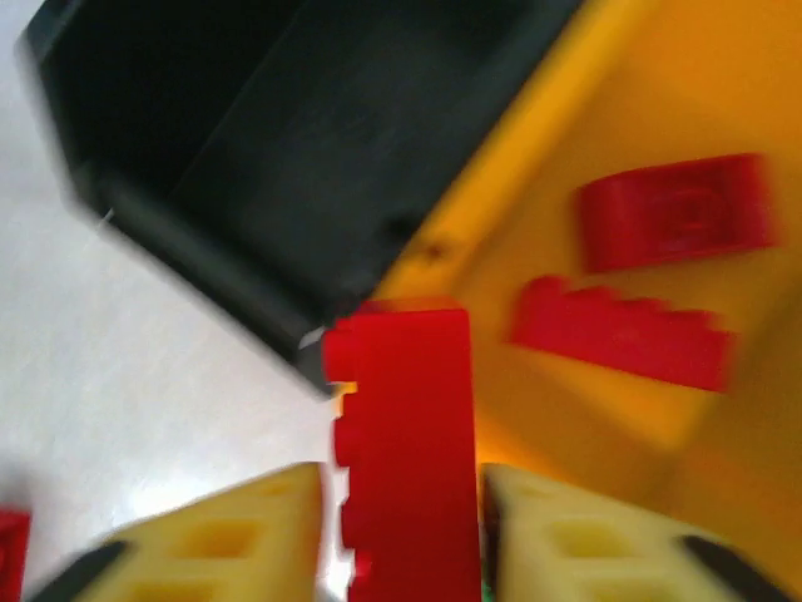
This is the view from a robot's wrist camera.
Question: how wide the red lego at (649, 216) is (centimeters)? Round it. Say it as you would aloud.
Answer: Three centimetres.

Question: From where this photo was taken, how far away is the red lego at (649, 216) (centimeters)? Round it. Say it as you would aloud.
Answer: Seventeen centimetres.

